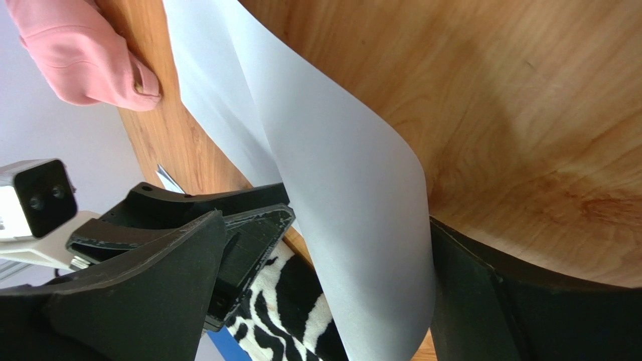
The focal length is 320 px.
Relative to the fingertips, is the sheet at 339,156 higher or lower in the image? higher
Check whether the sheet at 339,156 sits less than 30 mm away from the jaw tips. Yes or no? no
